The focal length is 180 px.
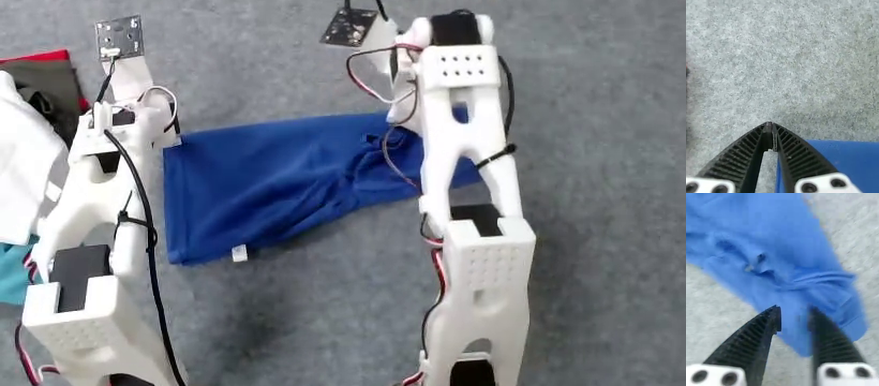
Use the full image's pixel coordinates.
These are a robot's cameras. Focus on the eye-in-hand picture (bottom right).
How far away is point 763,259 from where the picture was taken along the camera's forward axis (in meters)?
0.165

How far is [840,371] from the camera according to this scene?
0.075 metres

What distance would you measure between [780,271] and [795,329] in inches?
2.54

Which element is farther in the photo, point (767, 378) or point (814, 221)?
point (767, 378)

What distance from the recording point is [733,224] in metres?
0.164

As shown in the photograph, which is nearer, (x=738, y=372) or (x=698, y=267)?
(x=738, y=372)

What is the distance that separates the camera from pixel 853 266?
0.601 feet

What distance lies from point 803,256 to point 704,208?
0.095 m

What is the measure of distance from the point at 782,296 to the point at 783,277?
1.9 centimetres

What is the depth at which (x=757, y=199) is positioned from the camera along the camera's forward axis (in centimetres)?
15.6

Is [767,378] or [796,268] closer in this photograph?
[796,268]

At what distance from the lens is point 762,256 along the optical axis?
165mm

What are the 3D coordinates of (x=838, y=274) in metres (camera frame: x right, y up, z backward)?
(0.054, 0.015, -0.176)

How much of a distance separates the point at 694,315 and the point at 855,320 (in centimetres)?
17.0

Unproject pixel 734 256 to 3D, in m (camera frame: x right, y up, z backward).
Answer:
(-0.044, 0.030, -0.171)

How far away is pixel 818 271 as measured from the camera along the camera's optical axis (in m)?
0.174

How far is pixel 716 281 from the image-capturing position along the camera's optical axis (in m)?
0.186
